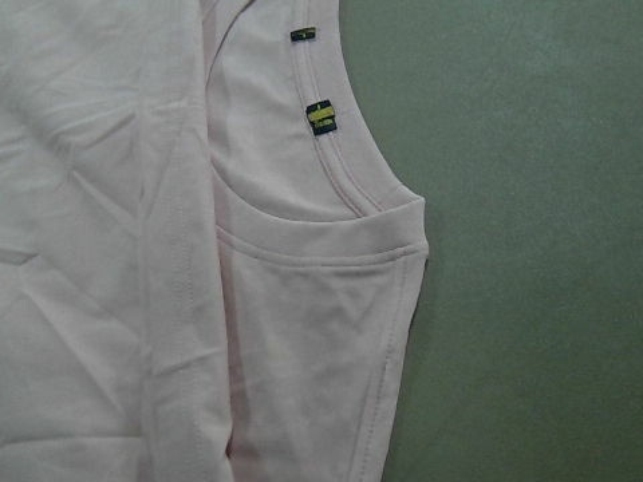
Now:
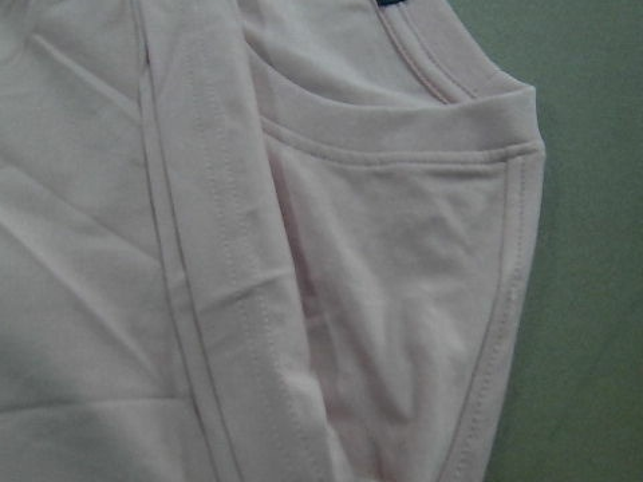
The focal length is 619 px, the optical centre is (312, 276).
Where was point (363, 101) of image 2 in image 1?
[293, 214]
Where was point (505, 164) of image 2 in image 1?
[393, 262]
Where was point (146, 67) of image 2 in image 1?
[142, 195]
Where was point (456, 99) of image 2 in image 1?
[364, 210]
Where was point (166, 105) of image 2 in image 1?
[153, 222]
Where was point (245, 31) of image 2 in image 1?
[214, 161]
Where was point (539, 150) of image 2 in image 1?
[420, 250]
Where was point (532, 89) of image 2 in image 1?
[422, 199]
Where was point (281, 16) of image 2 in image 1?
[243, 148]
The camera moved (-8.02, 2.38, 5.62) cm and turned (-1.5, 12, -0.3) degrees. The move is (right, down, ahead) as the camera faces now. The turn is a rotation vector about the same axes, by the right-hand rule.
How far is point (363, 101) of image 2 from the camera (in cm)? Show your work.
In image 1: (293, 214)
Lens distortion: small
With the camera's turn undone = (293, 214) rotated by (1.5, -12, 0.3) degrees = (161, 195)
Shift in x = 161 − 363 = -202 px
Pixels from centre = 161 − 312 = -151 px
Depth = (focal length × move right − pixels from centre × move ahead) / shift = (619 × (-8.02) − (-151) × 5.62) / (-202) = (-4964.38 − (-848.62)) / (-202) = -4115.76 / (-202) = 20.4 cm
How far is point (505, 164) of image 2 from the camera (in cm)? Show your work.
In image 1: (393, 262)
Lens distortion: small
With the camera's turn undone = (393, 262) rotated by (1.5, -12, 0.3) degrees = (263, 246)
Shift in x = 263 − 505 = -242 px
Pixels from centre = 263 − 312 = -49 px
Depth = (focal length × move right − pixels from centre × move ahead) / shift = (619 × (-8.02) − (-49) × 5.62) / (-242) = (-4964.38 − (-275.38)) / (-242) = -4689 / (-242) = 19.4 cm
